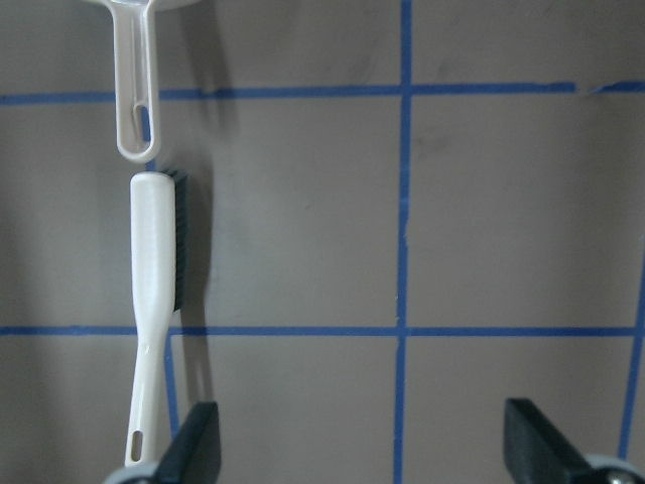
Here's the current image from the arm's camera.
To center the handle seen at (133, 17) on the tool axis, the gripper moves sixteen centimetres to the left and twenty-one centimetres up.
The axial distance from the jaws to the handle seen at (133, 17) is twenty-three centimetres.
